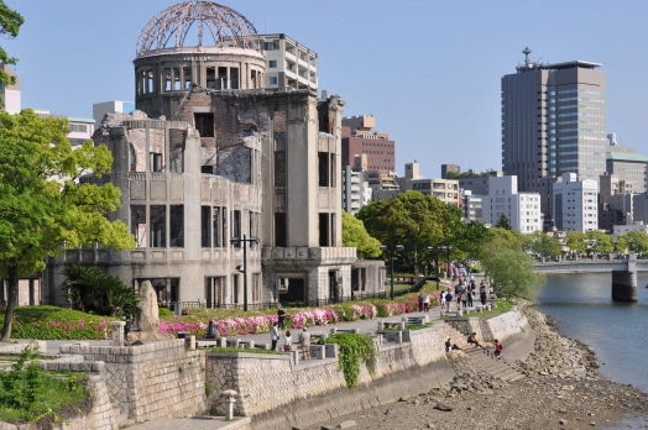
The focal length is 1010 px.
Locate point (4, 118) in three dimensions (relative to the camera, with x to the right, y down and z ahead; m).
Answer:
(-12.16, -3.69, 38.50)

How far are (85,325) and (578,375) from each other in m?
34.5

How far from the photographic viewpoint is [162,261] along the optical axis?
59.7 metres

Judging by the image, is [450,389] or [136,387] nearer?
[136,387]

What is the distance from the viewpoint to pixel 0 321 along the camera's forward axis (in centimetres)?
4675

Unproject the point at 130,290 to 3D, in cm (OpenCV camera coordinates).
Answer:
(-1009, 397, 5253)

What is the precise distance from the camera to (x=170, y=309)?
5808 centimetres

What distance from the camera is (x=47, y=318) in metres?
47.0

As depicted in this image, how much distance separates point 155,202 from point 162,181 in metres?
1.32

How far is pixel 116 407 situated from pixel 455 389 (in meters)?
25.0

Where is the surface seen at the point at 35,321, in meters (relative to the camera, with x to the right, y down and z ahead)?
(-13.38, 4.96, 46.75)

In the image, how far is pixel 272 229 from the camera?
72186 mm

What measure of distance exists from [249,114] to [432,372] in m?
26.9

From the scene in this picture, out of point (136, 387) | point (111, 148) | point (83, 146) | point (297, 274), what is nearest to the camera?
point (136, 387)

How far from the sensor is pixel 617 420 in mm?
50544

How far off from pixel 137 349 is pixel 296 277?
38.7 m

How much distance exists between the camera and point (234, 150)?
7149 centimetres

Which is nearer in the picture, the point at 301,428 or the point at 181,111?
the point at 301,428

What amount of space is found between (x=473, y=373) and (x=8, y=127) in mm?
30670

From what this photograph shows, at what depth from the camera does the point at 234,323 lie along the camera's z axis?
173 ft

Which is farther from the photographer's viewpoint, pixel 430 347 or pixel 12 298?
pixel 430 347

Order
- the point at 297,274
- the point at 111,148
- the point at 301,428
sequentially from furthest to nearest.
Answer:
1. the point at 297,274
2. the point at 111,148
3. the point at 301,428

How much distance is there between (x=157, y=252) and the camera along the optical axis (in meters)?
59.6
